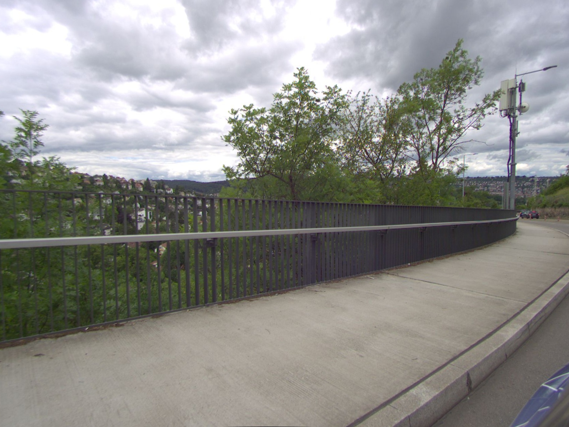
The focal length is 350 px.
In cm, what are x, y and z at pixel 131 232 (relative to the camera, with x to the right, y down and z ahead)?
(-154, 19, 349)

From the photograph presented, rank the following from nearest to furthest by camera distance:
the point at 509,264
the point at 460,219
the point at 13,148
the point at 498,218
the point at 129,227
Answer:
the point at 129,227 → the point at 13,148 → the point at 509,264 → the point at 460,219 → the point at 498,218

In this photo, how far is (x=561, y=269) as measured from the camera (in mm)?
8374

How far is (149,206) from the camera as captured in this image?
12.3ft

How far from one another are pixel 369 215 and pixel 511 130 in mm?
22365

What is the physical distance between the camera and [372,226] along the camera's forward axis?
6.55 metres

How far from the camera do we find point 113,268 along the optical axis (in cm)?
600

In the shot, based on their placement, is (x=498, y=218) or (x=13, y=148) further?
(x=498, y=218)

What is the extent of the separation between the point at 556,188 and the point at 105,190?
97204 millimetres

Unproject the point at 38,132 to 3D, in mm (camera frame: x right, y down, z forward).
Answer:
(-3372, -1067, 4685)

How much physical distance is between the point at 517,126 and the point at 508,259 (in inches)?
731

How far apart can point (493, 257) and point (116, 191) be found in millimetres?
9409

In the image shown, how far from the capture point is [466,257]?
922 cm

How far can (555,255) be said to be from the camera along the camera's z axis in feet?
35.0

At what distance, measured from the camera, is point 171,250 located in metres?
3.92

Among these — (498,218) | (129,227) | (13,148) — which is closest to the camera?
(129,227)

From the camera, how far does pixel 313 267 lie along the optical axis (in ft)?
31.3

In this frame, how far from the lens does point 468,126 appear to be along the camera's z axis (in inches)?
529

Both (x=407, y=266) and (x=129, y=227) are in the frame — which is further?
(x=407, y=266)

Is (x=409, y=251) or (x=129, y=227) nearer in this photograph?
(x=129, y=227)

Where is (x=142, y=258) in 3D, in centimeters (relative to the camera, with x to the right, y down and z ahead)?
(-266, 80, 647)

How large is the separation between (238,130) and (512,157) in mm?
22924

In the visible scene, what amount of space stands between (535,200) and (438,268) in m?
89.0
